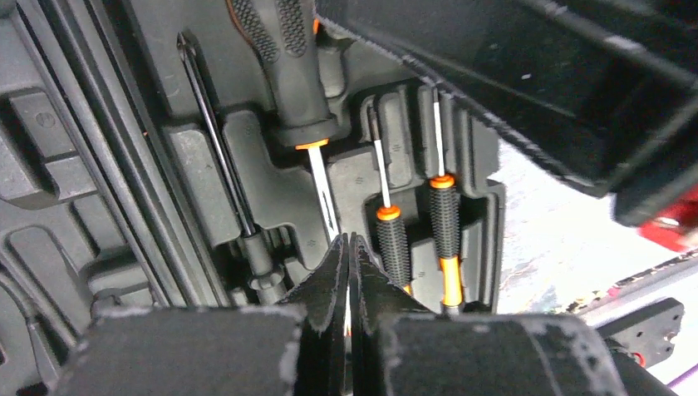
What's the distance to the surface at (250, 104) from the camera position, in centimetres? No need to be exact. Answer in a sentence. Relative to the camera, the surface at (250, 104) sits at a depth of 14 centimetres.
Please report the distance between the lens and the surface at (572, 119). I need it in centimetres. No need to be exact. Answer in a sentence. Looking through the camera, the surface at (572, 119) is about 7 centimetres away.
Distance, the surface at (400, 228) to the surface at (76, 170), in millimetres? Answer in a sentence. The distance from the surface at (400, 228) to the surface at (76, 170) is 135 millimetres.
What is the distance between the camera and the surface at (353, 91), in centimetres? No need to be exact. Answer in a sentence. The estimated depth of the surface at (353, 91) from the camera is 16 centimetres.
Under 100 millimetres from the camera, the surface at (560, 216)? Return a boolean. False
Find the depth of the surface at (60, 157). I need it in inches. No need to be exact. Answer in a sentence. The surface at (60, 157) lies at roughly 5 inches from the camera.
